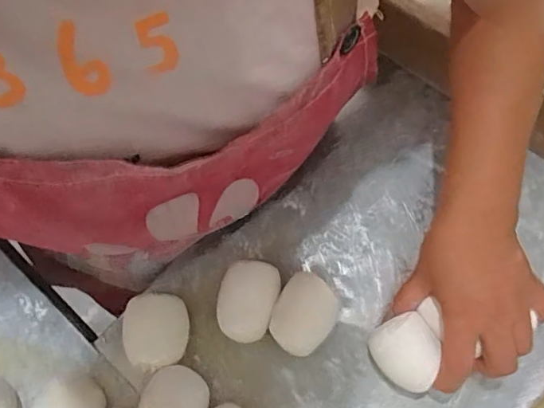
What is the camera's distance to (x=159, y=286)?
0.46 m

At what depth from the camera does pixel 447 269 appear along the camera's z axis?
38.1cm

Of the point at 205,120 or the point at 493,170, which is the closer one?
the point at 205,120

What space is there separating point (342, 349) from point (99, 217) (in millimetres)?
236

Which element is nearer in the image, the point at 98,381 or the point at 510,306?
the point at 510,306

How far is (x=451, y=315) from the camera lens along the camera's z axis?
38.1 centimetres

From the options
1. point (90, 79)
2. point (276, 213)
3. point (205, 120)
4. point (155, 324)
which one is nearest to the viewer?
point (90, 79)

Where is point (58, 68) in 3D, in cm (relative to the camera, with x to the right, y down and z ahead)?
(-10.5, -6.7, 24.5)

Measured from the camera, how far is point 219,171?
0.35 meters

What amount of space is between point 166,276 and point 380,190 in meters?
0.22

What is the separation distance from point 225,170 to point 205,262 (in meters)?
0.14

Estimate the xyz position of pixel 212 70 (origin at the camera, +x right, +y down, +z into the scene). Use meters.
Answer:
(-0.033, -0.074, 0.277)

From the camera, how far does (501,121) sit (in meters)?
0.36

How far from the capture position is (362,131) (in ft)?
1.68

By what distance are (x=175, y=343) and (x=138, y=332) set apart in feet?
0.10

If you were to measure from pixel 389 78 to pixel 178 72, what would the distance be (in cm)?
32.2

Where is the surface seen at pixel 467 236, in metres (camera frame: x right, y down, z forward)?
(0.144, 0.024, 0.374)

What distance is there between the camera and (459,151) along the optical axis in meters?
0.38

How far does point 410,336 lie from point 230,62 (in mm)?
252

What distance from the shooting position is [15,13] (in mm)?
224

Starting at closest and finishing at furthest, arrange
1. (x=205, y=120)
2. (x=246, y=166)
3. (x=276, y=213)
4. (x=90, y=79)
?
(x=90, y=79)
(x=205, y=120)
(x=246, y=166)
(x=276, y=213)

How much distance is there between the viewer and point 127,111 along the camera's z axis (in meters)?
0.27
